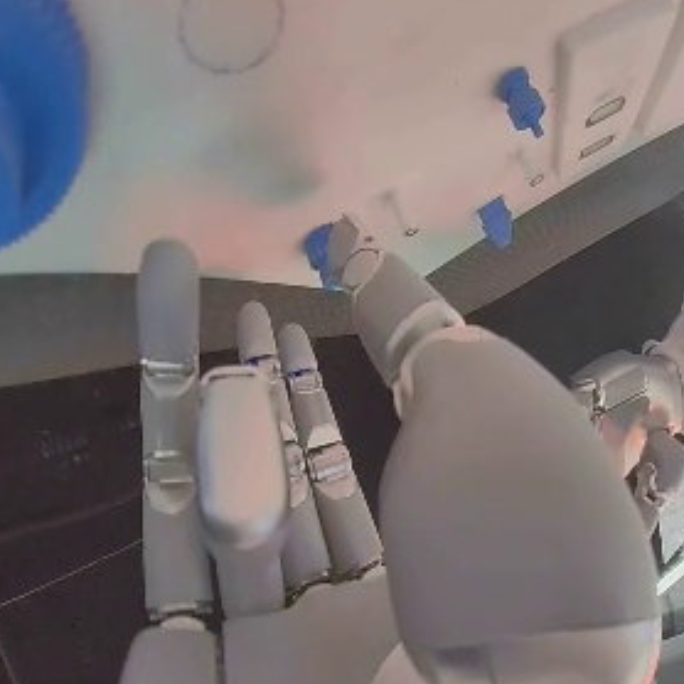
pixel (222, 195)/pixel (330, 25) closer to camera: pixel (330, 25)
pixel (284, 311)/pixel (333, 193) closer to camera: pixel (333, 193)
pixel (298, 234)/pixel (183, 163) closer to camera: pixel (183, 163)
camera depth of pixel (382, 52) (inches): 3.3
